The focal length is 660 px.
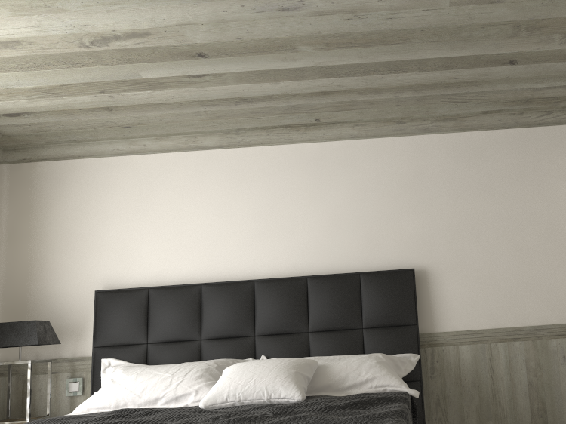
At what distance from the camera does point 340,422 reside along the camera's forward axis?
2691mm

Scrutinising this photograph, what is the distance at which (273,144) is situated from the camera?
17.5ft

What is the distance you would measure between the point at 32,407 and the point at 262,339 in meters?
1.80

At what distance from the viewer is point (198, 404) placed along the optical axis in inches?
172

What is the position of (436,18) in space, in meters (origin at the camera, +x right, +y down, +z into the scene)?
(0.82, -1.04, 3.47)

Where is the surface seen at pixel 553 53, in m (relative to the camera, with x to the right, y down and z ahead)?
(1.66, -0.99, 3.88)

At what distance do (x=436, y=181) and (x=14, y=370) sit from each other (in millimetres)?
3496

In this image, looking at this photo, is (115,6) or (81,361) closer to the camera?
(115,6)

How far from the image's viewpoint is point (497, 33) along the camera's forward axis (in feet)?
11.9

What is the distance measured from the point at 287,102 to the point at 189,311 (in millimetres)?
1713

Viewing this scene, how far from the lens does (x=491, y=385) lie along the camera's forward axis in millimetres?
4659

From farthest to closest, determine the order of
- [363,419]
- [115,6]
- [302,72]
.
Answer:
[302,72] → [115,6] → [363,419]

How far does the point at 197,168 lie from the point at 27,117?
1.20 metres

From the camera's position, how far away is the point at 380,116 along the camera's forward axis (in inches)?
197

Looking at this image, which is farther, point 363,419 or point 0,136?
point 0,136

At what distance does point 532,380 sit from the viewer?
4604mm

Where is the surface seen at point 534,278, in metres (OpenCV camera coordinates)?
(1.89, 0.51, 4.74)

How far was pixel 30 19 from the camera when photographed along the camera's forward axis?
3.58m

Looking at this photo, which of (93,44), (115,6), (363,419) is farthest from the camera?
(93,44)

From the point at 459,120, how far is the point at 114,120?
8.34ft

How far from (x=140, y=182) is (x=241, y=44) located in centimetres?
203

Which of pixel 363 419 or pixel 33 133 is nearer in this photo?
pixel 363 419

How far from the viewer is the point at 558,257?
15.5 ft
